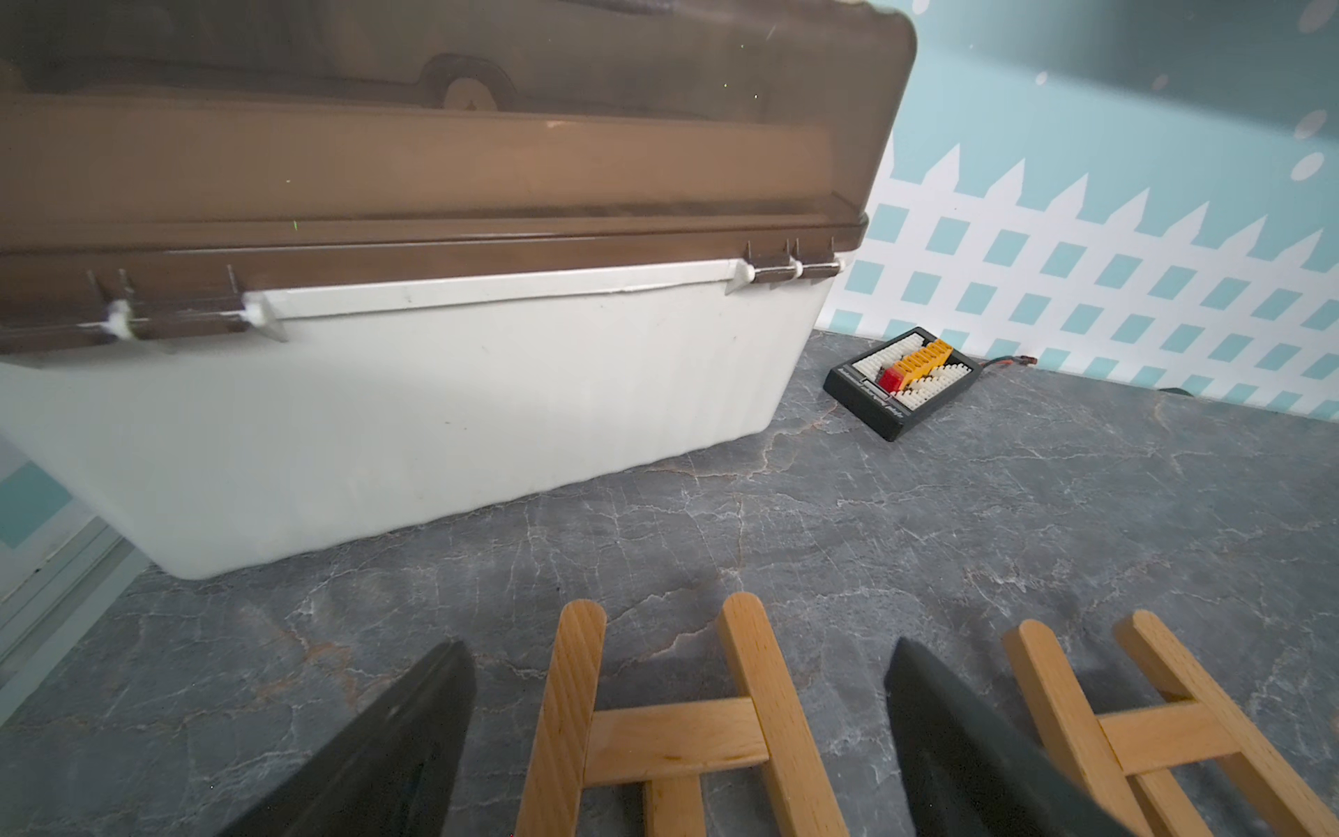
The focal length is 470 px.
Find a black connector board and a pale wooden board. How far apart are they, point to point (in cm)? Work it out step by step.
Black connector board: pixel (848, 385), depth ≈ 35.5 cm
Pale wooden board: pixel (681, 739), depth ≈ 16.1 cm
Difference in the image plane ≈ 17.8 cm
Depth difference = 35.5 - 16.1 = 19.4 cm
Straight-line distance = sqrt(difference in the image plane^2 + depth difference^2) = sqrt(17.8^2 + 19.4^2) = 26.3 cm
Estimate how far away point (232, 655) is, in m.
0.18
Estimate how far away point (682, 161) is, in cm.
17.2
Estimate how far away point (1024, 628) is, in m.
0.21
